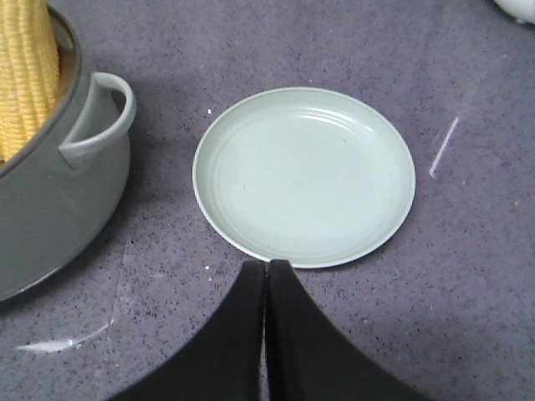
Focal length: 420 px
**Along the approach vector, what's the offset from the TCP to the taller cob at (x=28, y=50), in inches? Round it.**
8 in.

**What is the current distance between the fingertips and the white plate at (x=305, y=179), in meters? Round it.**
0.27 m.

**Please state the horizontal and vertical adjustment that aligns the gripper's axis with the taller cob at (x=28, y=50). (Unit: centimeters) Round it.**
16 cm left, 6 cm up.

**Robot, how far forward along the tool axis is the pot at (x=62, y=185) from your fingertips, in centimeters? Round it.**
16 cm.

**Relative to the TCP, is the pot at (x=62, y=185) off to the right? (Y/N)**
N.

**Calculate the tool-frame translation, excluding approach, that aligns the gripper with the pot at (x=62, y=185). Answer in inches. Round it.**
5 in left, 1 in down.

